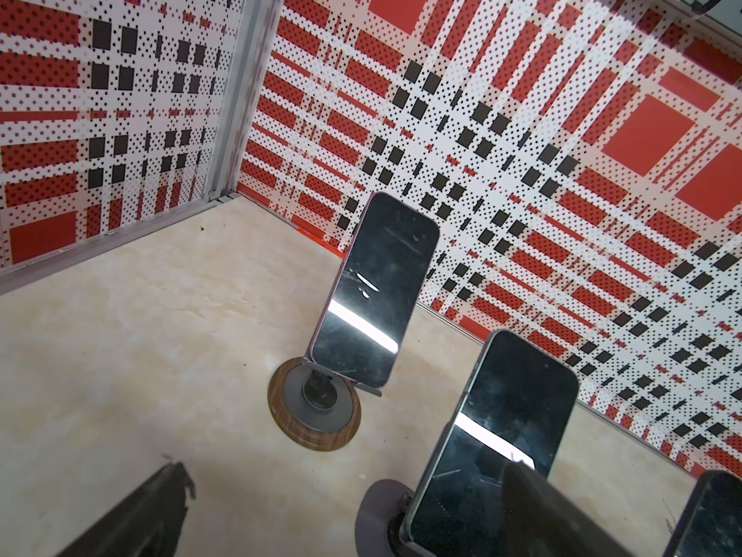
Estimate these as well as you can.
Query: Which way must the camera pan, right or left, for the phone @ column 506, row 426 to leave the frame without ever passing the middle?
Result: Left
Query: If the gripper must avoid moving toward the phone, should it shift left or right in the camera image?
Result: Left
